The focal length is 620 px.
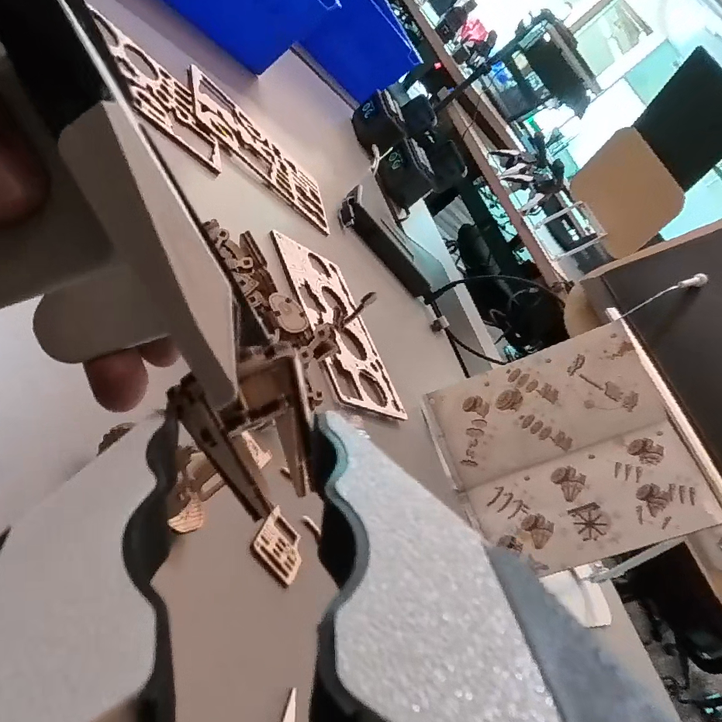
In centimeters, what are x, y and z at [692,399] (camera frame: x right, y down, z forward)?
(25.1, 3.9, 54.9)

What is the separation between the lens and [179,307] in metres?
0.13

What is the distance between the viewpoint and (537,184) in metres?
2.33

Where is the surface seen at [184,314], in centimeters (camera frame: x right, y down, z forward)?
(-3.8, -0.9, 12.8)

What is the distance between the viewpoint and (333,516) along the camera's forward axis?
0.339 feet

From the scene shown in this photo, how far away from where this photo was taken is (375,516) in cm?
9.8

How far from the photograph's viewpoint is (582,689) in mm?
72

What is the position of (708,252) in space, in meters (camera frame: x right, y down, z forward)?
(0.282, -0.081, 0.618)

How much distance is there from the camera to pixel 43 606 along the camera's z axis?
7.1 centimetres

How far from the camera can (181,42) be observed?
0.59 meters

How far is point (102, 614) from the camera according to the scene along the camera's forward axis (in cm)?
7.1

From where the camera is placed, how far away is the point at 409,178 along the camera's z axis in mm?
897
